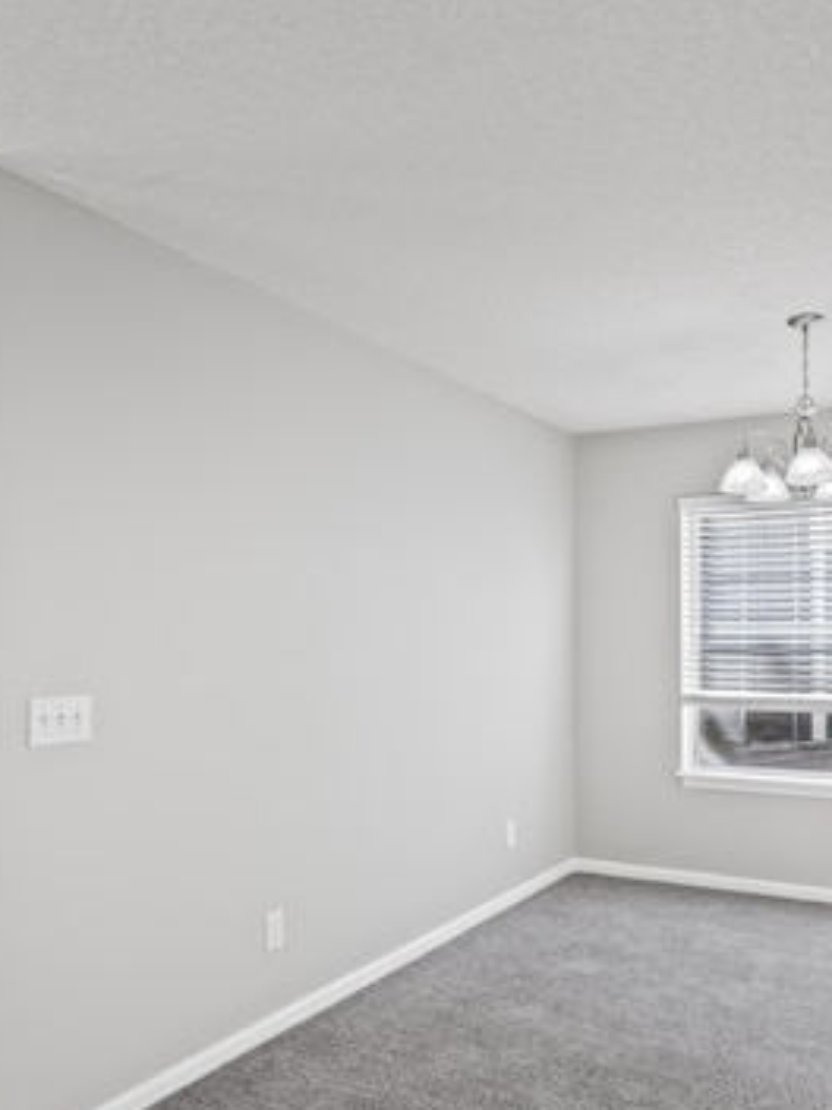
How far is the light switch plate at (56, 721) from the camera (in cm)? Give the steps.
Endpoints: (27, 721), (93, 721)
Actual span ~ 17.5 cm
Span in the image = 93 - 27 = 66 px
Focal length ~ 930 px
Depth = focal length * actual span / span in the image = 930 * 17.5 / 66 = 246.6 cm
